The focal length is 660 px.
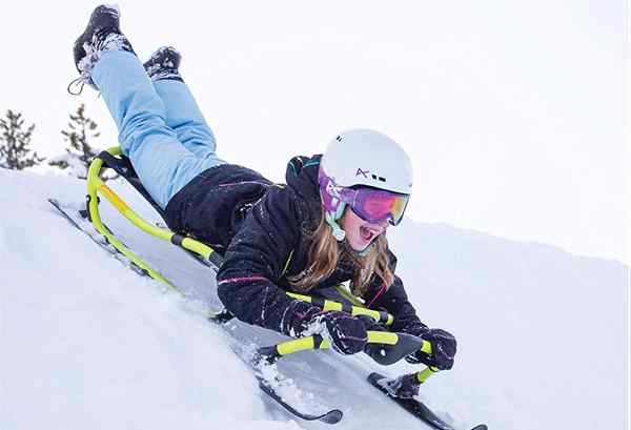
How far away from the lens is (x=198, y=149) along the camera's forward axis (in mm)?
4828

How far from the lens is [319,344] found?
2729mm

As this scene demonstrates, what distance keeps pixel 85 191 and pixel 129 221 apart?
947 mm

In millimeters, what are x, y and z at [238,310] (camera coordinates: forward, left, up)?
(2922, 341, -422)

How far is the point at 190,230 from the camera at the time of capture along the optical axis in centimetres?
392

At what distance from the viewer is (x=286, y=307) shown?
284 cm

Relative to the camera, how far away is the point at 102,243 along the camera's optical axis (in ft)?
12.8

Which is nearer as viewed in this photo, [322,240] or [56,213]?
[322,240]

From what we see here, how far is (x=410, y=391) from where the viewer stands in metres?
3.24

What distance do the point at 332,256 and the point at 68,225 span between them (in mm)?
1660

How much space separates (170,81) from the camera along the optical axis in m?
5.09

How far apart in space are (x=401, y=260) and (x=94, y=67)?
114 inches

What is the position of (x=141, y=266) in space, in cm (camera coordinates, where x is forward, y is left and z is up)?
(361, 95, -28)

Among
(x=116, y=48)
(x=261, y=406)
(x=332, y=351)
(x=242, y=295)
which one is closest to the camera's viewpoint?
(x=261, y=406)

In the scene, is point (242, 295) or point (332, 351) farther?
point (332, 351)

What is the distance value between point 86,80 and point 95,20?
1.45 ft

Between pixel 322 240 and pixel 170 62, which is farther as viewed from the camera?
pixel 170 62

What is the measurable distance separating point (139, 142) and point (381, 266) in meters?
1.96

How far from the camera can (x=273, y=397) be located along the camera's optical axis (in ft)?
8.56

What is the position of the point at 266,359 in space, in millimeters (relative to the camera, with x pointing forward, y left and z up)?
(2838, 210, -617)

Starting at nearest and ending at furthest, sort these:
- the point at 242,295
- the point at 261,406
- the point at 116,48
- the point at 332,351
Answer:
the point at 261,406 < the point at 242,295 < the point at 332,351 < the point at 116,48

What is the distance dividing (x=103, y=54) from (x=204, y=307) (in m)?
2.34

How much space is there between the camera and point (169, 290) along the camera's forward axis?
10.9 ft
